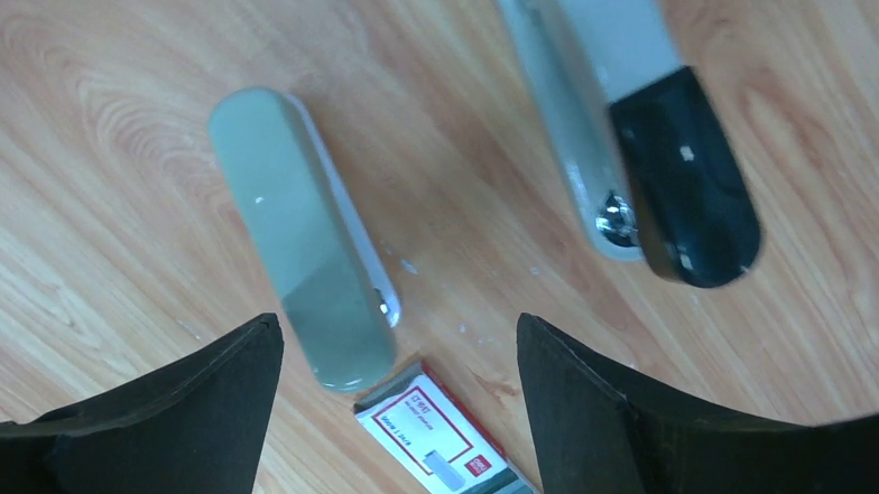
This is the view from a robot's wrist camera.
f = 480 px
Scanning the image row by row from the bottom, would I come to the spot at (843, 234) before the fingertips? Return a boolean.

False.

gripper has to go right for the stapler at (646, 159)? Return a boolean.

true

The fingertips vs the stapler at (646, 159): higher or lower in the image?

Lower.

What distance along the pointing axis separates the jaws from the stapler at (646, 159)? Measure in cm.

2.8 cm forward.

